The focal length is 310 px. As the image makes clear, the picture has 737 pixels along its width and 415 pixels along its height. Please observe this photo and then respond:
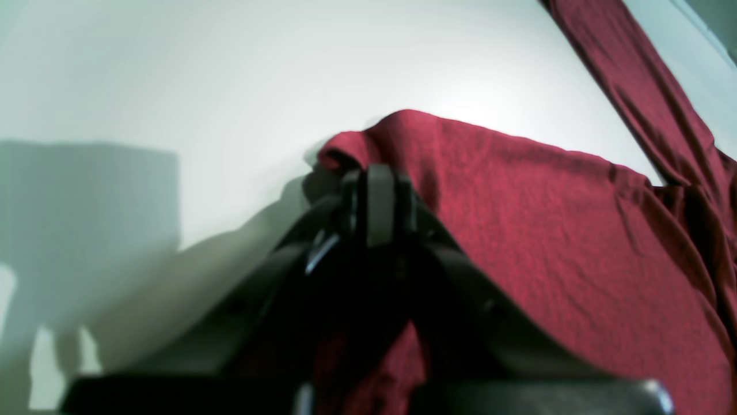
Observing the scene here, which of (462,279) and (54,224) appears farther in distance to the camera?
(54,224)

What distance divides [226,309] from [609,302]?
8.04 inches

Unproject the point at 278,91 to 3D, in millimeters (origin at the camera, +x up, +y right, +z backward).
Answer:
(54, -43, -141)

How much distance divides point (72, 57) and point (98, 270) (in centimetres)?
7.8

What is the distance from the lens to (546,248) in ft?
0.563

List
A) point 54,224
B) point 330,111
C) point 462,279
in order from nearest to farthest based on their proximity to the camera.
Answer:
point 462,279 → point 54,224 → point 330,111

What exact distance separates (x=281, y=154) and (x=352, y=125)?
3.8 centimetres

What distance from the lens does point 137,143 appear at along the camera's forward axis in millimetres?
113

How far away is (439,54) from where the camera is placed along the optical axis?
0.624 feet

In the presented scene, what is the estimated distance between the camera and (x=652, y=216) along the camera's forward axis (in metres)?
0.222

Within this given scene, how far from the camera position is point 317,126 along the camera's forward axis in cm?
14.5

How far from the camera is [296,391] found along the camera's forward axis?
1.51 inches

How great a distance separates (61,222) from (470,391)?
130 mm

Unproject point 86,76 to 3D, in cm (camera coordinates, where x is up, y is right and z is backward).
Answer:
(4.9, -10.5, -11.2)

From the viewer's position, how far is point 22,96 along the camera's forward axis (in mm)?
103

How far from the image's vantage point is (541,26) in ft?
0.811

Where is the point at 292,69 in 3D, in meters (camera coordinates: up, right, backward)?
(0.066, -0.039, -0.146)

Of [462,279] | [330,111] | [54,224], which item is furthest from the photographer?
[330,111]

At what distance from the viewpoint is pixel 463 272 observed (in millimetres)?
72

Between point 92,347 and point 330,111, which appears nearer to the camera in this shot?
point 92,347

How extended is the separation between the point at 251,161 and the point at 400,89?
90mm

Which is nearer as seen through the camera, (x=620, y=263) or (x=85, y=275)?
(x=85, y=275)

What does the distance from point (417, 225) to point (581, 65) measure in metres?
0.262
